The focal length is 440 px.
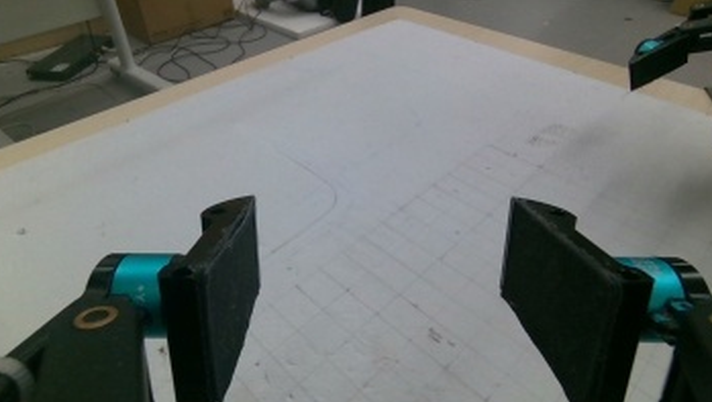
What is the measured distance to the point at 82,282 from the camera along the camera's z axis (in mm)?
262

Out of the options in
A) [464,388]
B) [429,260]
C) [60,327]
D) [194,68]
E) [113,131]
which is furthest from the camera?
[194,68]

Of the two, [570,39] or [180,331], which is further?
[570,39]

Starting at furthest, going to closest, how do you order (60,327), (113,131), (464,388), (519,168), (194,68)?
(194,68), (113,131), (519,168), (464,388), (60,327)

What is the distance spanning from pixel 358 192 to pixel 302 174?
0.048 meters

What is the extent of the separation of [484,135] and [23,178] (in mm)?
383

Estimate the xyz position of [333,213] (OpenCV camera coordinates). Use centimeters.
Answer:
(-1.6, 0.9, 31.4)

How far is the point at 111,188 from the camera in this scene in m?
0.331

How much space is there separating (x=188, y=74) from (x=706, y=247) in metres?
1.996

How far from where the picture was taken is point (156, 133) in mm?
389

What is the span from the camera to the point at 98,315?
65 mm

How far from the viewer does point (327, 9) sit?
93.18 inches

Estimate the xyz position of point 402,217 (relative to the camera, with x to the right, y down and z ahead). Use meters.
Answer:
(0.032, 0.012, 0.312)

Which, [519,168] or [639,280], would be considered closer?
[639,280]

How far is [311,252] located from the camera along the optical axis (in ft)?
0.936

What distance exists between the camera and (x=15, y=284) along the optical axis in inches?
10.24

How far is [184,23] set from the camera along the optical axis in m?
2.256

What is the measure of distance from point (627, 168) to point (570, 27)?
2381 mm

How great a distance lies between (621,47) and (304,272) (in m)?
2.422

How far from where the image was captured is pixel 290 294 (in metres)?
0.260

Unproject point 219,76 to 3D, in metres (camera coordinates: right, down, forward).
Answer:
(-0.163, -0.148, 0.522)

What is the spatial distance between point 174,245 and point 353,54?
33.8 cm

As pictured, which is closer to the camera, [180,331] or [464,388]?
[180,331]
